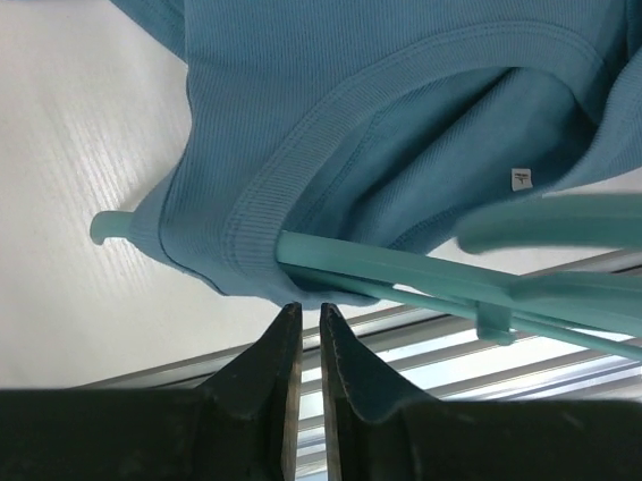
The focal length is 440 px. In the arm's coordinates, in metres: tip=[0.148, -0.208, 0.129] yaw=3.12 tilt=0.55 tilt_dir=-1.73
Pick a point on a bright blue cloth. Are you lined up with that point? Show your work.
Bright blue cloth: at (522, 69)
Spot straight below the gripper: (308, 301)
Offset right in the picture ≈ 0.109 m
Offset up in the picture ≈ 0.082 m
Picture right, in the arm's axes = (cos(yaw), sin(yaw)) = (cos(3.12), sin(3.12)) = (-1.000, 0.022)
Picture up, in the arm's axes = (-sin(yaw), cos(yaw)) = (-0.022, -1.000)
Move = offset right * picture right + offset up * picture up = 0.109 * (-1.000, 0.022) + 0.082 * (-0.022, -1.000) = (-0.111, -0.080) m
Target = tip + move = (0.148, -0.208) + (-0.111, -0.080) = (0.037, -0.288) m
Distance to move = sqrt((-0.111)^2 + (-0.080)^2) = 0.137 m
Lined up (within 0.02 m)? 0.137 >= 0.02, so no
